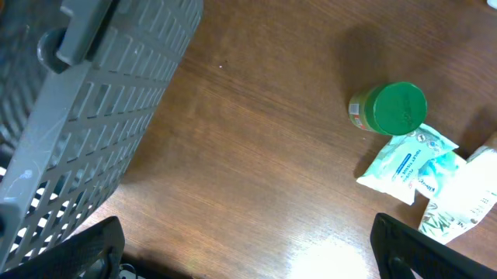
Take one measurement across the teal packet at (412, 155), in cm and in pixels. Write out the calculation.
Physical span ≈ 11.6 cm
Endpoints: (383, 192), (434, 129)
Span in pixels = √((434 - 383)² + (192 - 129)²) = 81 px
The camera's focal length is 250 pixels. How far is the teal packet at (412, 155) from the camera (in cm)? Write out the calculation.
Distance = focal length × physical span / span in pixels = 250 × 11.6 / 81 = 35.8 cm
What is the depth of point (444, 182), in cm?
36.0
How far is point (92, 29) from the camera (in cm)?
11.5
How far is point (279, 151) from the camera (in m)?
0.395
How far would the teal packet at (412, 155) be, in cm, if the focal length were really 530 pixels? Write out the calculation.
Distance = focal length × physical span / span in pixels = 530 × 11.6 / 81 = 75.9 cm
